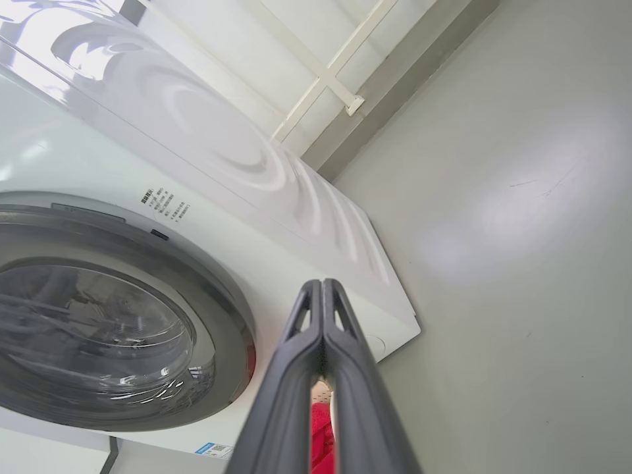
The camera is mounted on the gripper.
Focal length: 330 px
Input: how far is it the point at (356, 16) to the point at (179, 24)
[metres] Number only.
Output: 0.646
Input: Tell me the distance from the viewpoint to the point at (224, 158). [metres] Number only.
Output: 0.525
Input: What is the direct line distance between the point at (532, 111) and the point at (224, 158)? [metres] Number only.
Output: 0.673
Input: What's the depth to the point at (179, 24)? [metres] Number only.
Output: 1.212
Input: What distance separates the point at (563, 454) from the point at (426, 273)? [metres] Number only.
Output: 0.401
Input: Does the point at (532, 111) sit beyond the 0.39 m mark from the camera?
Output: yes
Input: Which is nearer to the camera, would you say: the point at (426, 273) or the point at (356, 16)?
Output: point at (426, 273)
Input: Is it the point at (563, 454) or the point at (521, 274) that's closer to the camera?
Output: point at (563, 454)
